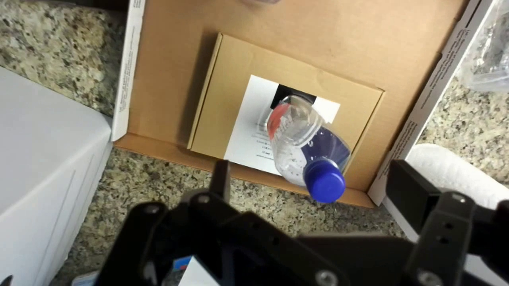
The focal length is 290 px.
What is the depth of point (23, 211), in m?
0.238
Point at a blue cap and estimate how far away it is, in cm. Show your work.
Position in the image: (324, 180)
Opposite edges: (313, 161), (335, 201)
Apparent size = sqrt((335 - 313)**2 + (201 - 161)**2) = 46 px
Physical size ~ 3.6 cm
Distance = focal length * physical size / apparent size = 290 * 3.6 / 46 = 22.7 cm
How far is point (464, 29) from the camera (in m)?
0.369
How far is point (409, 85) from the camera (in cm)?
41.6
